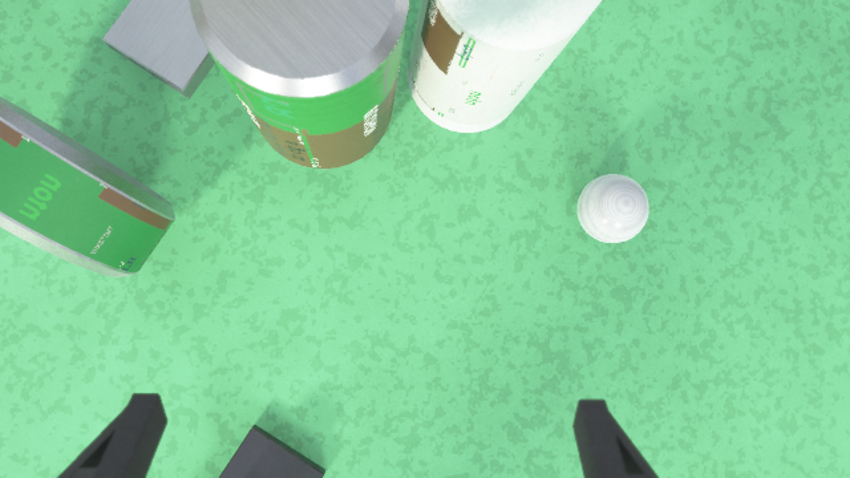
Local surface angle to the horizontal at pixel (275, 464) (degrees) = 0
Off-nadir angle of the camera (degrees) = 7
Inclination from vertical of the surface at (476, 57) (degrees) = 0
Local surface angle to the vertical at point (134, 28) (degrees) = 90
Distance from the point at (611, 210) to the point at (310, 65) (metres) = 0.158
